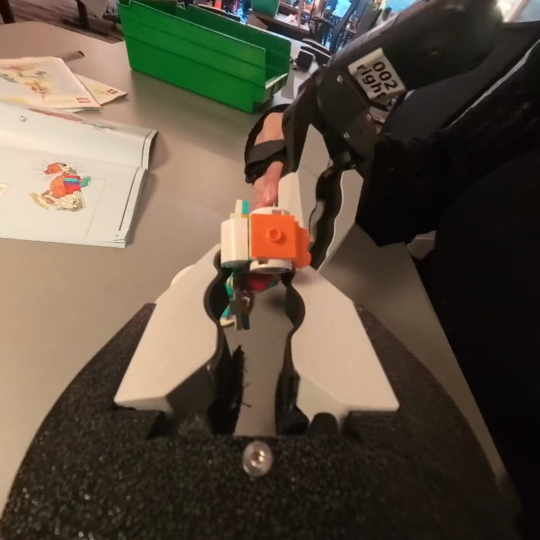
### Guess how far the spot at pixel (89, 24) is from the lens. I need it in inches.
Around 132.0 inches

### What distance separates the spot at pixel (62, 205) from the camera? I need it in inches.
Around 8.7 inches

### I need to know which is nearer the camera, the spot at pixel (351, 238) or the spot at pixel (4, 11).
The spot at pixel (351, 238)

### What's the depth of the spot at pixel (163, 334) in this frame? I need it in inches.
Around 3.1 inches

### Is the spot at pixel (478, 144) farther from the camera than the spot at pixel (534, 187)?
Yes

